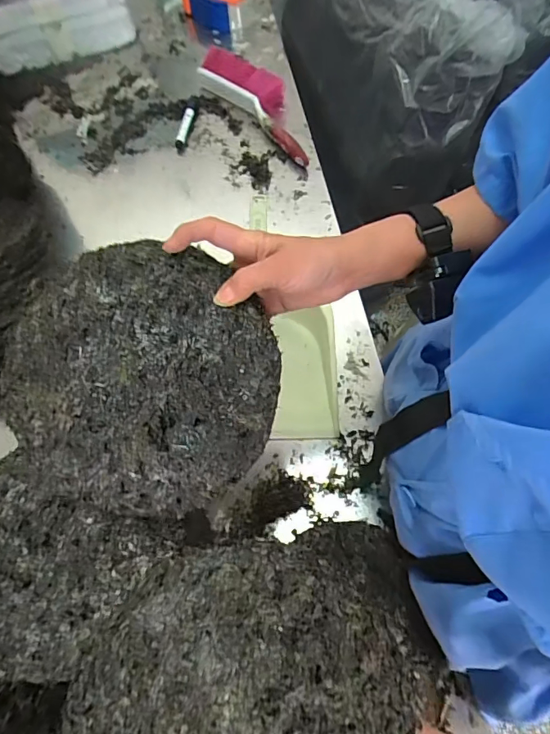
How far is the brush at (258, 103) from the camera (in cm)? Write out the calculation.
Edges: (198, 67), (308, 161)
Real size across the line of sight ~ 26.4 cm
Size in the image = sqrt((308 - 198)**2 + (161 - 67)**2) = 145 px
Focal length ~ 460 px
Depth = focal length * real size / size in the image = 460 * 26.4 / 145 = 83.8 cm
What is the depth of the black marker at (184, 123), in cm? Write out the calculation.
Edges: (194, 100), (178, 152)
Real size across the line of sight ~ 10.1 cm
Size in the image = sqrt((194 - 178)**2 + (152 - 100)**2) = 54 px
Depth = focal length * real size / size in the image = 460 * 10.1 / 54 = 86.0 cm
